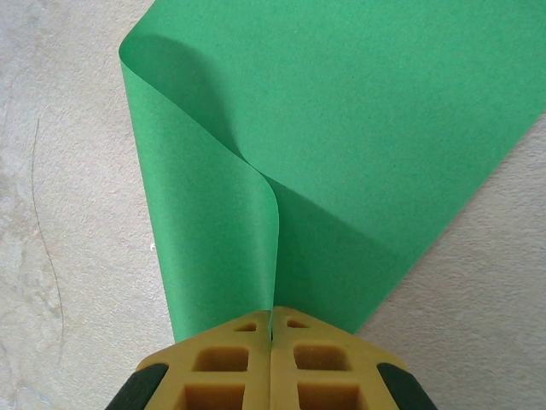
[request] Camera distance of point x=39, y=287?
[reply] ~5.2 inches
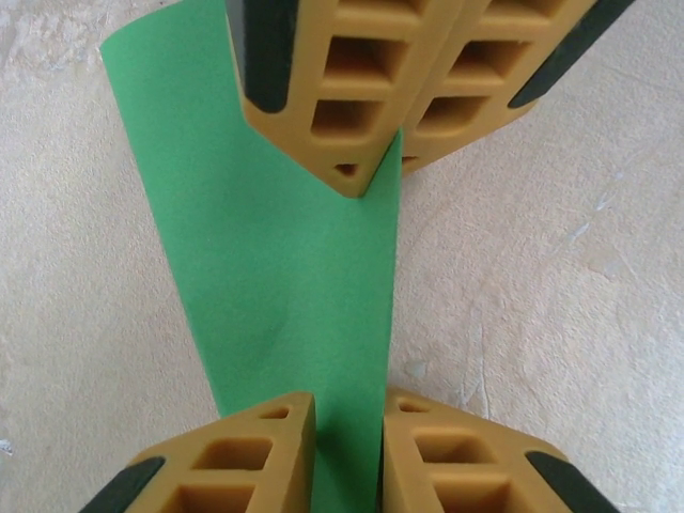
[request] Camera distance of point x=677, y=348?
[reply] ~3.4 inches
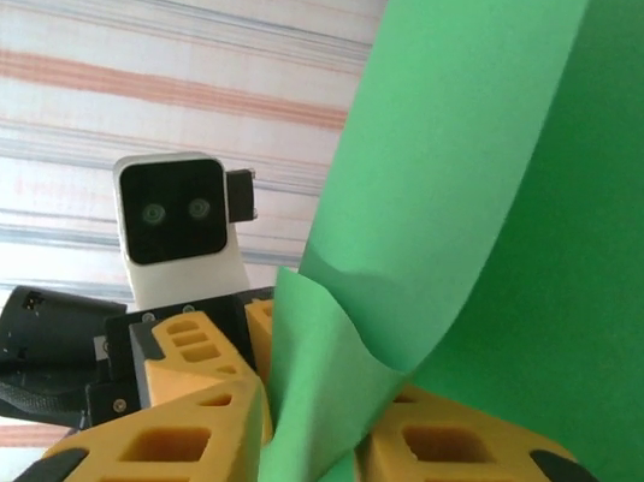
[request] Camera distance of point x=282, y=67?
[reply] ~26.1 inches
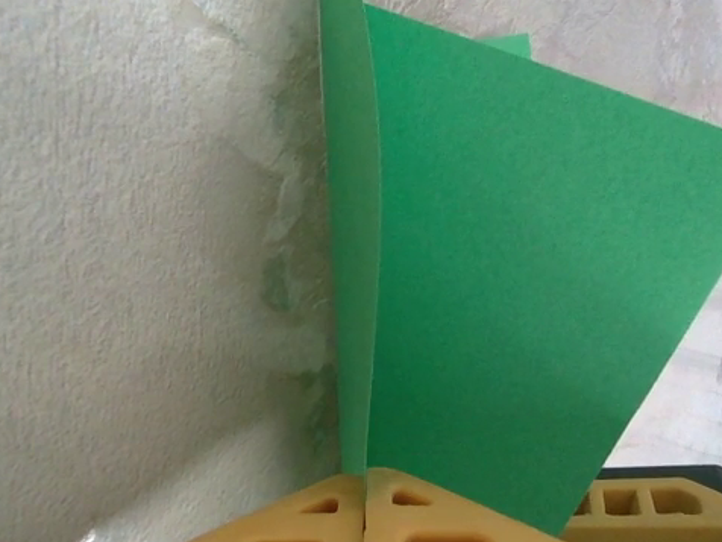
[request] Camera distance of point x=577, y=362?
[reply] ~4.5 inches
